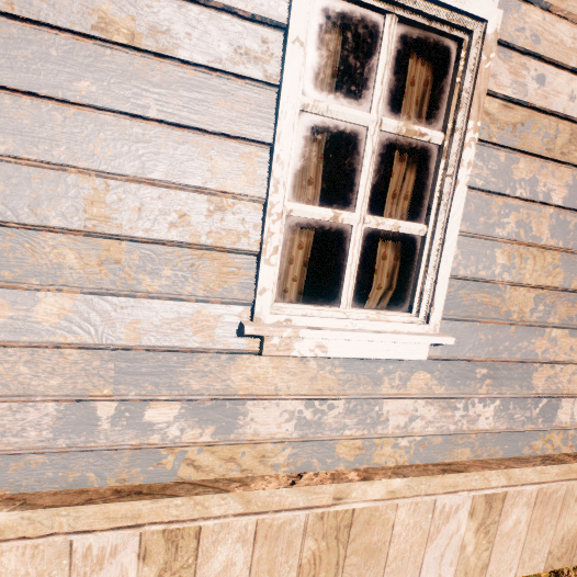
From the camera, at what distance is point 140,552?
1604mm

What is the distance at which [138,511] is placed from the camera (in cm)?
135

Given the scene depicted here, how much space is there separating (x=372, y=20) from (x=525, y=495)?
510 centimetres

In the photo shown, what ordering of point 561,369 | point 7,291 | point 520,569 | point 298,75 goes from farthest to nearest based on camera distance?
point 520,569 → point 561,369 → point 298,75 → point 7,291

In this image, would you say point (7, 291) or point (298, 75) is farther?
point (298, 75)

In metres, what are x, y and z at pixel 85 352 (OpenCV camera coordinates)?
(-0.78, 0.25, 1.30)

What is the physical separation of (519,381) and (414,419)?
71 centimetres

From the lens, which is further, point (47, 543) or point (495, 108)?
point (495, 108)

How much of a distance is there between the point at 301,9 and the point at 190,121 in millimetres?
582

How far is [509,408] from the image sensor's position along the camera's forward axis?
209 centimetres

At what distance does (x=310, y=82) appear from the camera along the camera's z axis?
1600mm

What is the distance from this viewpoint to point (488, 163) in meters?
1.77

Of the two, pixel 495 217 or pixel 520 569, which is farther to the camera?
pixel 520 569

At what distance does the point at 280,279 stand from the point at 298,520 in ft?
4.31

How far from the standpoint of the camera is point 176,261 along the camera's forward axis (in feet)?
4.45

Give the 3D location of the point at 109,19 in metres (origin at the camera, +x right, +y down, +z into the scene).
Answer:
(-0.60, -0.90, 1.16)

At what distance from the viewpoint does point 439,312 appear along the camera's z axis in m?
1.76

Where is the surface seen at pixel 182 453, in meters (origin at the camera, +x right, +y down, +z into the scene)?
(-0.46, 0.72, 1.49)

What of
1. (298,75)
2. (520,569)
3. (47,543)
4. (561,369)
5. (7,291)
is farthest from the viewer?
(520,569)

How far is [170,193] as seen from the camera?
132cm

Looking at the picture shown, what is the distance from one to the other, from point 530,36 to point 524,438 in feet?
7.02

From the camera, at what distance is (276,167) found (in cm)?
139

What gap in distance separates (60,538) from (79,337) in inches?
30.4
